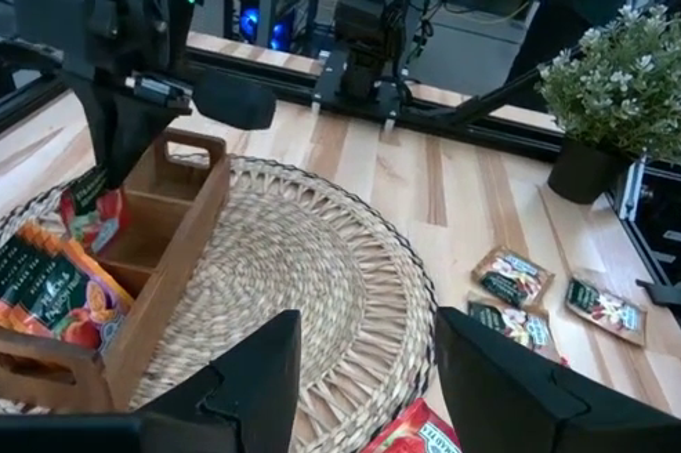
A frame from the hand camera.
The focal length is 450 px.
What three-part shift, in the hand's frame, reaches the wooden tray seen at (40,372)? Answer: The hand-frame displacement from the fingertips to the wooden tray seen at (40,372) is 17.4 centimeters left, 9.4 centimeters down and 11.6 centimeters forward.
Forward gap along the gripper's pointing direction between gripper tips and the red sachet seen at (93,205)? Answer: Counting only the direction the gripper points, the red sachet seen at (93,205) is ahead of the jaw tips by 20.7 centimeters.
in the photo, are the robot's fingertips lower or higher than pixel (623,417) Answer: In the photo, the robot's fingertips appear higher than pixel (623,417).
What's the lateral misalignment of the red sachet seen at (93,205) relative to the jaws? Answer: Relative to the jaws, the side-to-side position of the red sachet seen at (93,205) is 17.7 centimeters left.
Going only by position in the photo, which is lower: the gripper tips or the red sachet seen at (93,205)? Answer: The gripper tips are lower in the photo.
